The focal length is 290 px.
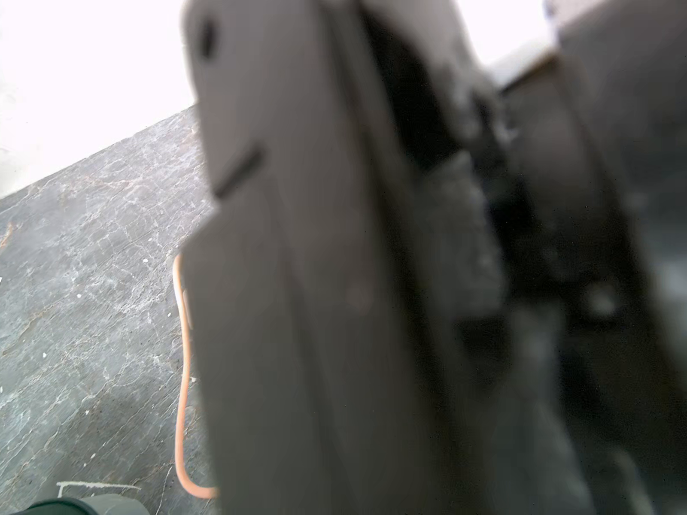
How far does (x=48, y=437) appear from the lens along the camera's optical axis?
0.743 ft

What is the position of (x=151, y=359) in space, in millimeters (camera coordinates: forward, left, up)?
(258, 181, -89)

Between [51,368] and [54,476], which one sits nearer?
[54,476]

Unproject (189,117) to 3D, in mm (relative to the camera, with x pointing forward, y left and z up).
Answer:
(426, 245, 207)

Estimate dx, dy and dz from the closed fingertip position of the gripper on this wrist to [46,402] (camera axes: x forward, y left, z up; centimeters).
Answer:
(14.2, 25.8, -7.5)

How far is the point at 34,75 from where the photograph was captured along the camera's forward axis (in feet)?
1.053

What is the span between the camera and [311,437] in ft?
0.150

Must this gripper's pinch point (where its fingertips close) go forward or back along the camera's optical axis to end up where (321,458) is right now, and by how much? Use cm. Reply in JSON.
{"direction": "back", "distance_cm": 5.1}

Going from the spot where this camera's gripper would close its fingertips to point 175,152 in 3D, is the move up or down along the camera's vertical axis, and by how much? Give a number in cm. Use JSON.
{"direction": "up", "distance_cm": 18.9}

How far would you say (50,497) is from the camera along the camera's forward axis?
0.209 metres

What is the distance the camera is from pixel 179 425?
0.748 ft

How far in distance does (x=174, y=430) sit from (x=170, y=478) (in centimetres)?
3.1

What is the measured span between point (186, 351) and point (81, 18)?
1.351ft

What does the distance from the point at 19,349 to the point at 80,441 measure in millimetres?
121

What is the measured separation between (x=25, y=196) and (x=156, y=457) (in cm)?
38.7

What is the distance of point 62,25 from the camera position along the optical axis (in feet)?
1.030

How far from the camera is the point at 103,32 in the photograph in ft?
1.118

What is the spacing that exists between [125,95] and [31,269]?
0.858ft

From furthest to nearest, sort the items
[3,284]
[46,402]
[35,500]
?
1. [3,284]
2. [46,402]
3. [35,500]

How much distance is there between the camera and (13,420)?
23.1cm

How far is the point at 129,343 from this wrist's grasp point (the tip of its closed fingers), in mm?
262

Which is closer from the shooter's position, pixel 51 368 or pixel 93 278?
pixel 51 368

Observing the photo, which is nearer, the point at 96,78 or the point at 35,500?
the point at 35,500

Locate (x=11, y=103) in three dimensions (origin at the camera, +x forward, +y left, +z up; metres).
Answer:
(0.322, 0.426, 0.184)

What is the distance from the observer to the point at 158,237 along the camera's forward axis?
321 millimetres

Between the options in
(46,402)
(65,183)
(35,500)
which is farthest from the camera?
(65,183)

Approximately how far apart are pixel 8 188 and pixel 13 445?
0.340 metres
